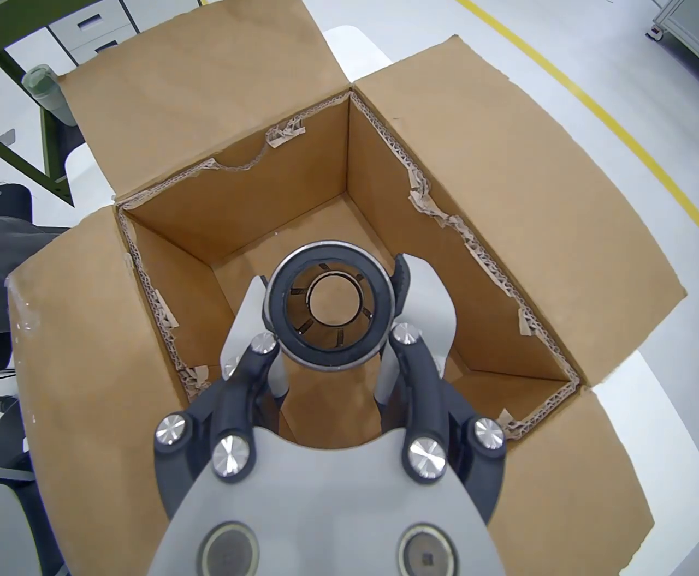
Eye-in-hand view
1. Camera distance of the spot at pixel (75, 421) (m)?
0.16 m
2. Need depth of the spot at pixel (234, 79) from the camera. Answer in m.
0.21 m
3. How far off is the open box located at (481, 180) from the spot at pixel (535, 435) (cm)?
18 cm
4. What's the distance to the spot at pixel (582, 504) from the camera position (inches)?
6 in
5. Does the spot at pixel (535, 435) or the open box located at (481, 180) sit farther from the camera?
the open box located at (481, 180)
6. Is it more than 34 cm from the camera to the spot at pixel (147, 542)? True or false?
false
